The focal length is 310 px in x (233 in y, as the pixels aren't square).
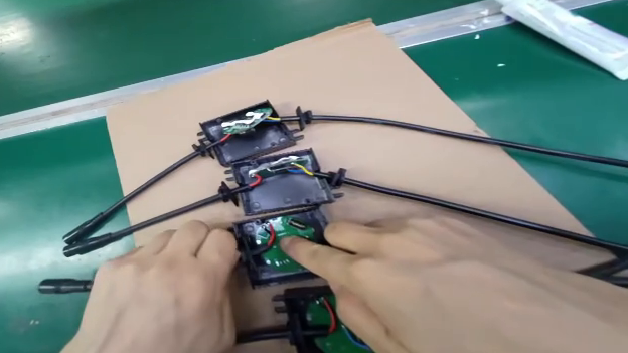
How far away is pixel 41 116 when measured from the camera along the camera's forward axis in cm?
27.4

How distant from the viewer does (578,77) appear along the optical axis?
29.4 centimetres

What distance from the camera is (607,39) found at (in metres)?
0.291

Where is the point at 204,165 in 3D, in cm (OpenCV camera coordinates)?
(-9.2, -1.0, 26.4)

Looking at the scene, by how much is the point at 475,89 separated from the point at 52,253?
1.306ft

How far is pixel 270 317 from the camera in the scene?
0.253m

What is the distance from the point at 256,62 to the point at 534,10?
0.230 meters

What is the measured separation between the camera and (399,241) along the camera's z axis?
18.6 cm

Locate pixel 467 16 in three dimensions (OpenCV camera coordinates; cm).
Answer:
(14.2, -19.5, 30.1)

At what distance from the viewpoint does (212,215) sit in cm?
26.3

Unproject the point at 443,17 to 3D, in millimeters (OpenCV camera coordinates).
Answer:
(125, -200, 305)

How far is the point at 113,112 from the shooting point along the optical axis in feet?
0.889

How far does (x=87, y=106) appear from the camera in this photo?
0.896 ft

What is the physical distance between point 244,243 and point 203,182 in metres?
0.073

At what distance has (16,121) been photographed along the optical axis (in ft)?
0.893
